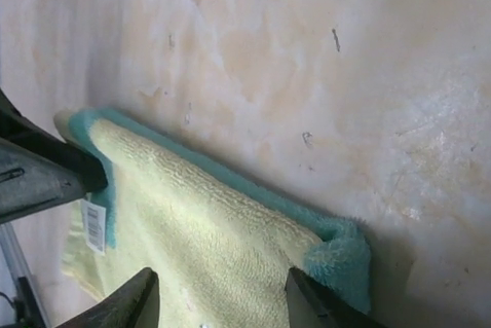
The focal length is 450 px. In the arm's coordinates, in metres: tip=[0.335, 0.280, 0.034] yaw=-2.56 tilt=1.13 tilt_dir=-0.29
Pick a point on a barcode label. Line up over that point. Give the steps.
Barcode label: at (91, 210)
Spot straight below the gripper: (256, 271)
Gap right in the picture ≈ -0.154 m
Gap up in the picture ≈ 0.009 m
Picture right, in the arm's axes = (cos(yaw), sin(yaw)) = (cos(-2.56), sin(-2.56)) = (-0.836, -0.549)
Picture up, in the arm's axes = (-sin(yaw), cos(yaw)) = (0.549, -0.836)
Move = gap right × picture right + gap up × picture up = -0.154 × (-0.836, -0.549) + 0.009 × (0.549, -0.836) = (0.134, 0.077) m
New position = tip + move = (0.335, 0.280) + (0.134, 0.077) = (0.469, 0.357) m
Length of the move = √(0.134² + 0.077²) = 0.155 m
Already lined up (within 0.02 m)? 0.155 ≥ 0.02, so no
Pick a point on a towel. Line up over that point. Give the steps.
Towel: at (182, 218)
Spot straight below the gripper: (256, 271)
Gap right in the picture ≈ -0.048 m
Gap up in the picture ≈ 0.015 m
Picture right, in the arm's axes = (cos(yaw), sin(yaw)) = (cos(-2.56), sin(-2.56)) = (-0.836, -0.549)
Picture up, in the arm's axes = (-sin(yaw), cos(yaw)) = (0.549, -0.836)
Move = gap right × picture right + gap up × picture up = -0.048 × (-0.836, -0.549) + 0.015 × (0.549, -0.836) = (0.048, 0.014) m
New position = tip + move = (0.335, 0.280) + (0.048, 0.014) = (0.383, 0.294) m
Length of the move = √(0.048² + 0.014²) = 0.050 m
Already lined up (within 0.02 m)? 0.050 ≥ 0.02, so no
